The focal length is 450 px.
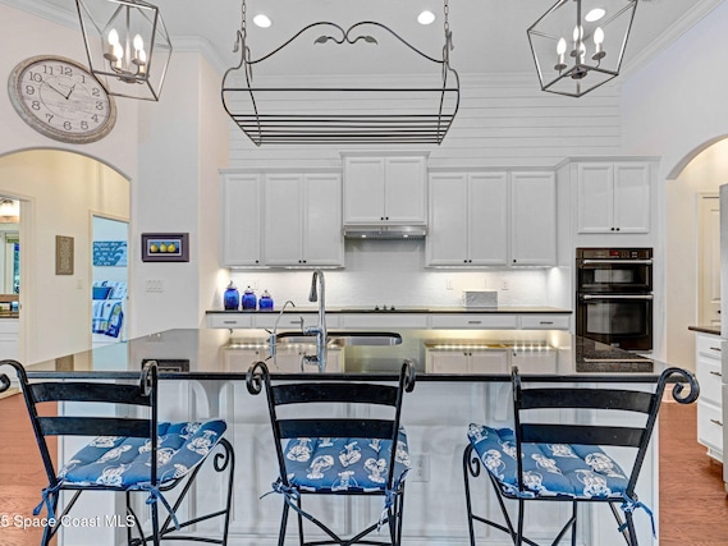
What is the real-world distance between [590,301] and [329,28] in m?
3.54

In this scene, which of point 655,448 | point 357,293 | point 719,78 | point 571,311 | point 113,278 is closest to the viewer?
point 655,448

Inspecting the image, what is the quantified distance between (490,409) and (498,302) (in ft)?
10.6

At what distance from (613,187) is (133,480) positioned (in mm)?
4539

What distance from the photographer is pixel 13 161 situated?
4592mm

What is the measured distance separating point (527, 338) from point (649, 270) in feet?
8.37

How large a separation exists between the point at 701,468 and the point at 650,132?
311 centimetres

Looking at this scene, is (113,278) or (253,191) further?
(113,278)

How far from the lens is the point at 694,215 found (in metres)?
4.40

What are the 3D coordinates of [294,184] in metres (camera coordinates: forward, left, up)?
(4.82, 0.73, 0.94)

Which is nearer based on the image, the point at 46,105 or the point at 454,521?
the point at 454,521

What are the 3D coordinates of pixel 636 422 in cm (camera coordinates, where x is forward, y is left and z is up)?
(178, -108, -59)

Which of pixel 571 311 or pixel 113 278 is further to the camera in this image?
pixel 113 278

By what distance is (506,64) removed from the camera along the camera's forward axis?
4.75 metres

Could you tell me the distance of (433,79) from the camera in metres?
5.06

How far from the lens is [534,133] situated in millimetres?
4990

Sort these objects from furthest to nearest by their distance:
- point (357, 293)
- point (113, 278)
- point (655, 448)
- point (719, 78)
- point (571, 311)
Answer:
1. point (113, 278)
2. point (357, 293)
3. point (571, 311)
4. point (719, 78)
5. point (655, 448)

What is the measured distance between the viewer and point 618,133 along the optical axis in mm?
4929

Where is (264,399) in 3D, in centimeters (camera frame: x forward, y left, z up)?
(202, 44, -56)

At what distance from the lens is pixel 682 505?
248cm

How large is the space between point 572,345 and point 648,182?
2.99 m

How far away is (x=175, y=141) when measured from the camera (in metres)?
4.37

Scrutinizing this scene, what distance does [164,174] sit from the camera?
4.37 meters
